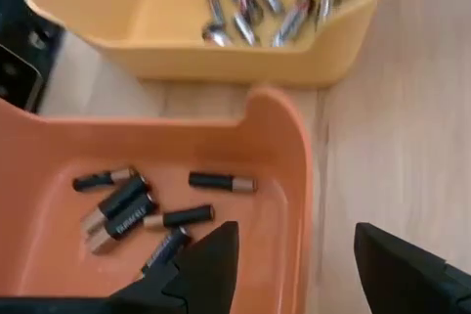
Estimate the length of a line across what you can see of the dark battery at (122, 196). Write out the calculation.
True size ≈ 4.9 cm
Endpoints: (82, 228), (145, 179)
Size in the image = sqrt((145 - 82)^2 + (228 - 179)^2) = 80 px
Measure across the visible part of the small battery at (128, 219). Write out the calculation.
True size ≈ 4.9 cm
Endpoints: (90, 250), (153, 199)
Size in the image = sqrt((153 - 90)^2 + (250 - 199)^2) = 81 px
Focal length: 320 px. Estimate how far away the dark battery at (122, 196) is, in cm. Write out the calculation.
Distance from the camera = focal length * true size / size in the image = 320 * 4.9 / 80 = 19.6 cm
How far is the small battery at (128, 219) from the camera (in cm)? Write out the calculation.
Distance from the camera = focal length * true size / size in the image = 320 * 4.9 / 81 = 19.4 cm
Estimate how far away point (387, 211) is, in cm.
17.9
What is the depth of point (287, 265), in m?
0.17
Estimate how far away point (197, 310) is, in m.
0.07
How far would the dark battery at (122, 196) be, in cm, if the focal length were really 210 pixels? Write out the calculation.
Distance from the camera = focal length * true size / size in the image = 210 * 4.9 / 80 = 12.9 cm
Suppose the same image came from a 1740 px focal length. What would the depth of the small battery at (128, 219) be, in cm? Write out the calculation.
Distance from the camera = focal length * true size / size in the image = 1740 * 4.9 / 81 = 105.3 cm
